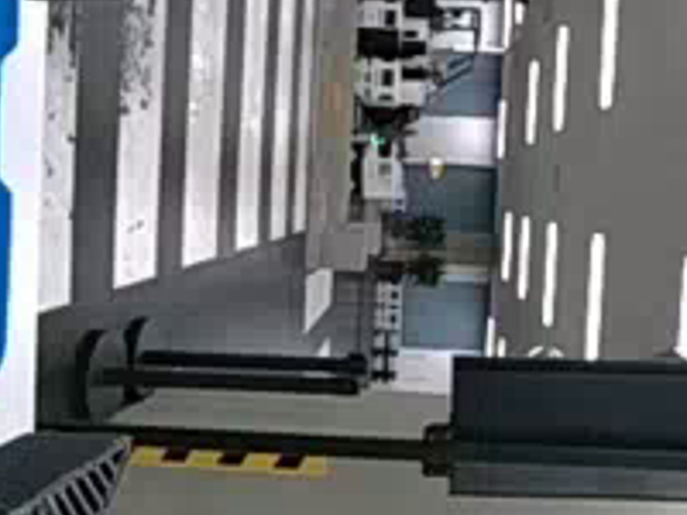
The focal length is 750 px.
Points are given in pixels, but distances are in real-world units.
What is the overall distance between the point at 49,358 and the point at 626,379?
5.368 ft

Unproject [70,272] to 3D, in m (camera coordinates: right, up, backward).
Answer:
(-0.837, -0.044, -2.376)

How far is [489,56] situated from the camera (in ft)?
38.22

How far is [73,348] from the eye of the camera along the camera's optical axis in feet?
8.00

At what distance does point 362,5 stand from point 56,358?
752.0 centimetres

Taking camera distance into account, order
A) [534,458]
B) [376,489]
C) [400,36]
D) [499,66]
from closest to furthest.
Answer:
[534,458] → [376,489] → [400,36] → [499,66]

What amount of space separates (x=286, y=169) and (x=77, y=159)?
3.41m

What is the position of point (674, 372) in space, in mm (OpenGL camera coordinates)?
(798, -278, -1742)

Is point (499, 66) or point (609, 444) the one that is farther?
point (499, 66)

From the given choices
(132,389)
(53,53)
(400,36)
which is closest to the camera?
(53,53)

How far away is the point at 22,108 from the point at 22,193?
69 mm

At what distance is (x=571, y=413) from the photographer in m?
1.71

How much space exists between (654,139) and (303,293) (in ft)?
11.09

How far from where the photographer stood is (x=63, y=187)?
2.28m

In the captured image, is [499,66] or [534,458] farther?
[499,66]

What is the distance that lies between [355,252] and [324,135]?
3.881 ft

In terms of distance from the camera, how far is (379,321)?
12.28 meters

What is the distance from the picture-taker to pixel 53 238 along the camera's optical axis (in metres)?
2.24

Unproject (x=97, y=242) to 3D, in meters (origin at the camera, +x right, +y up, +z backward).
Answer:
(-0.808, 0.055, -2.539)

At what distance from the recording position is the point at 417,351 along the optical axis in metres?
12.29

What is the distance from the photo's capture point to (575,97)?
7.51 metres

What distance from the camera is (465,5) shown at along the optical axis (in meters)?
11.14
